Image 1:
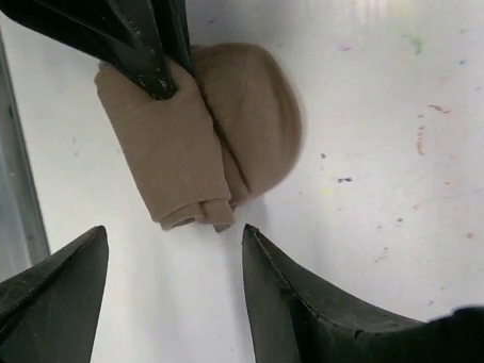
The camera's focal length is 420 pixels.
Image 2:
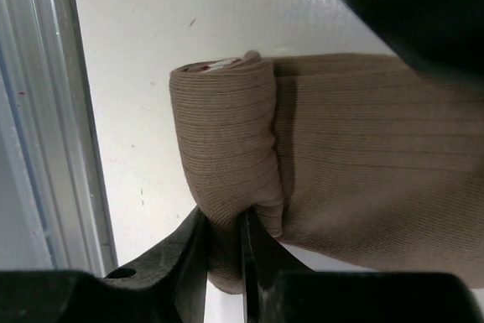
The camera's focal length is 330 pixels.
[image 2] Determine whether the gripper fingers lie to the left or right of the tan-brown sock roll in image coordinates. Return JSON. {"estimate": "left"}
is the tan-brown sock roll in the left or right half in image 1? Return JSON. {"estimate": "left"}
